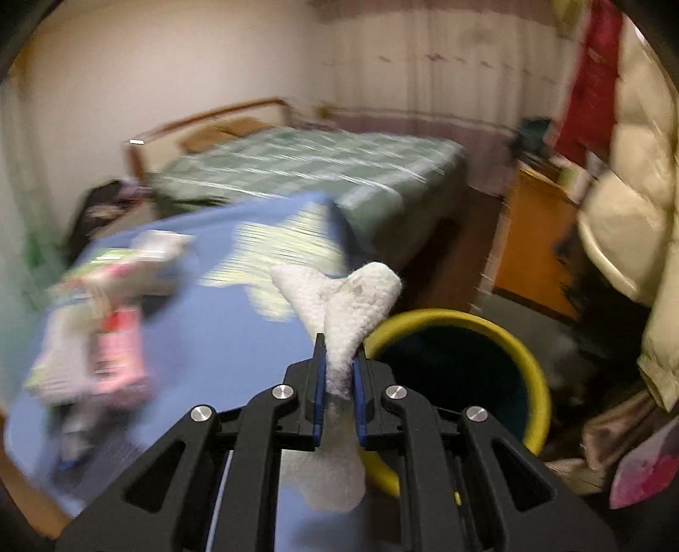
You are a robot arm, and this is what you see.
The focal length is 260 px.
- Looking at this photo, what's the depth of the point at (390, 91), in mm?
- Relative to the camera, the point at (390, 91) sits at a depth of 2424 mm.
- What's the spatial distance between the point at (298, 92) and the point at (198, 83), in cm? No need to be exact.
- Measured in 3D, the distance from the point at (298, 92) to the point at (198, 83) is 138 cm.
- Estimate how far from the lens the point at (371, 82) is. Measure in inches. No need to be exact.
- From where the picture was taken, the point at (371, 82) is about 97 in away.
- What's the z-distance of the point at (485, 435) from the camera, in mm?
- Looking through the camera, the point at (485, 435) is about 54 mm away.
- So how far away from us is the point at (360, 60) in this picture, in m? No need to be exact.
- In camera coordinates, the point at (360, 60) has a depth of 2.34 m.
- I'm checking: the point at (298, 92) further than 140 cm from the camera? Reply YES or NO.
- YES
